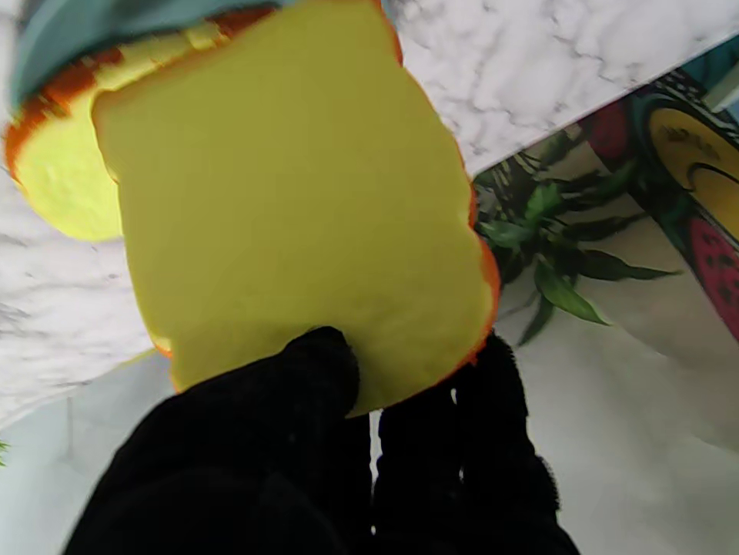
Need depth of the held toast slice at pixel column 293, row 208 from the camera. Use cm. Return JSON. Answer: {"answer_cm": 11.2}
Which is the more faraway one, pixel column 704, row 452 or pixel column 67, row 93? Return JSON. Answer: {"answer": "pixel column 704, row 452"}
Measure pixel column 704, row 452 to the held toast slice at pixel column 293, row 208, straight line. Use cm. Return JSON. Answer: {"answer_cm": 68.9}
